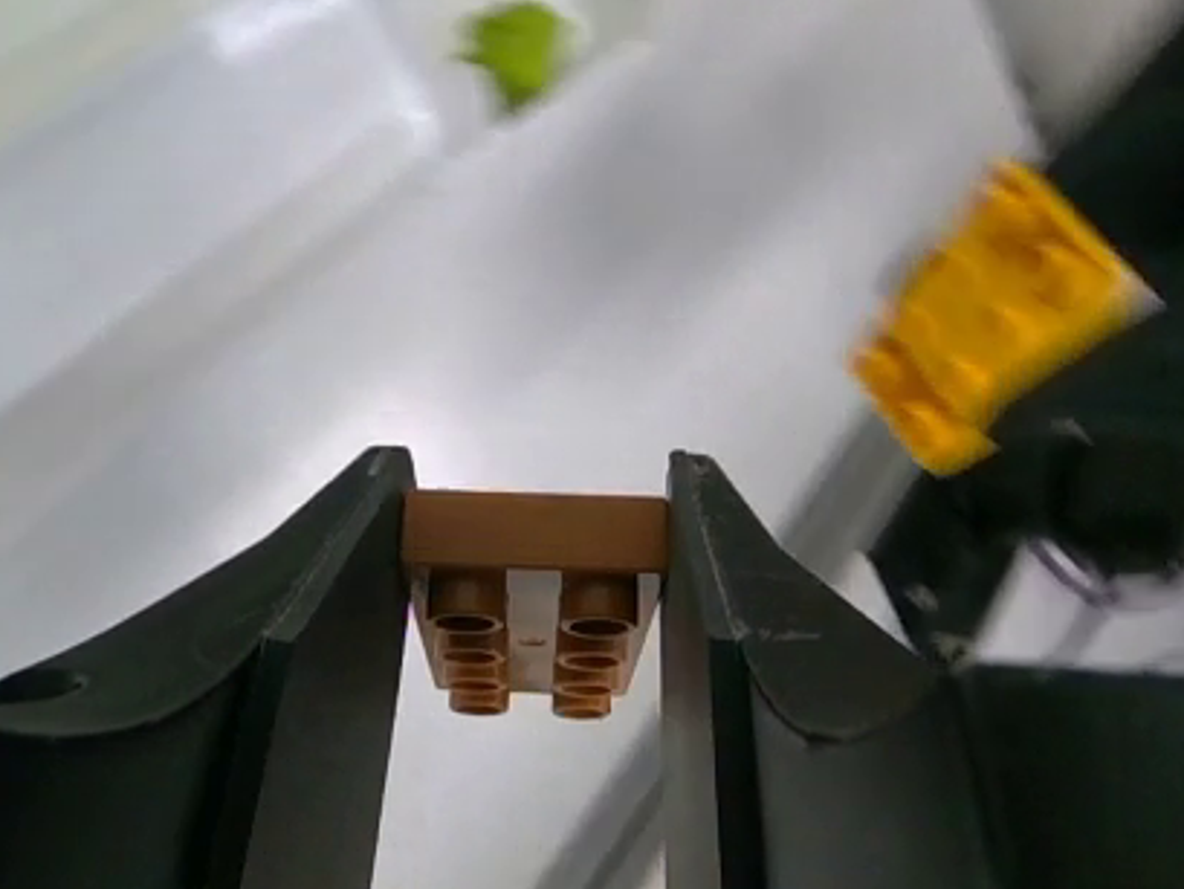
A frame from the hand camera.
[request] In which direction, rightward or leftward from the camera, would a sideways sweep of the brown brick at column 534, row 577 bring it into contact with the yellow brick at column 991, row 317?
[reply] Rightward.
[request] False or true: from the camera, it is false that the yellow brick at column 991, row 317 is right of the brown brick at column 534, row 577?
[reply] False.
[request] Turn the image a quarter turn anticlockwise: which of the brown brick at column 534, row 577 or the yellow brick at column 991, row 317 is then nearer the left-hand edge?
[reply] The yellow brick.
